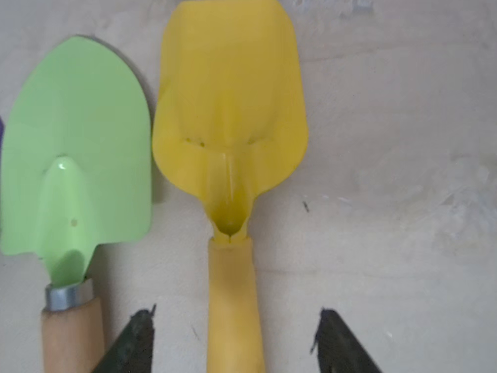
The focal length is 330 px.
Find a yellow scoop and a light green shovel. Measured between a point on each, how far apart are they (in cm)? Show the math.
Yellow scoop: at (230, 127), depth ≈ 12.9 cm
Light green shovel: at (75, 142), depth ≈ 14.8 cm
Difference across the image ≈ 6.9 cm
Depth difference = 14.8 − 12.9 = 1.9 cm
Total distance = √(difference across the image² + depth difference²) = √(6.9² + 1.9²) = 7.2 cm
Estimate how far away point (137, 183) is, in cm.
14.6
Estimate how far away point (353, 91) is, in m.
0.16
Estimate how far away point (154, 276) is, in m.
0.15
